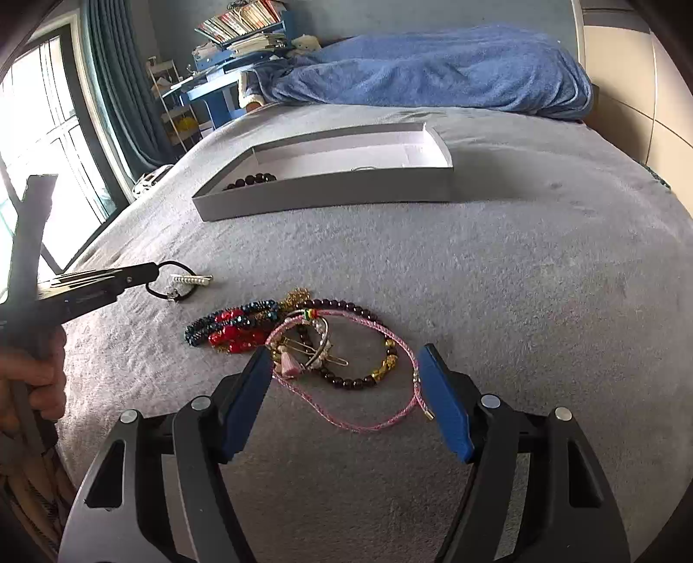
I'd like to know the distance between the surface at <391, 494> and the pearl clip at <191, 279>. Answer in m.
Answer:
They're about 0.218 m apart.
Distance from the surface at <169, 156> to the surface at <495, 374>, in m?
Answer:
It comes to 2.373 m.
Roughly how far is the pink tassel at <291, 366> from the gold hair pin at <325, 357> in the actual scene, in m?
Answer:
0.020 m
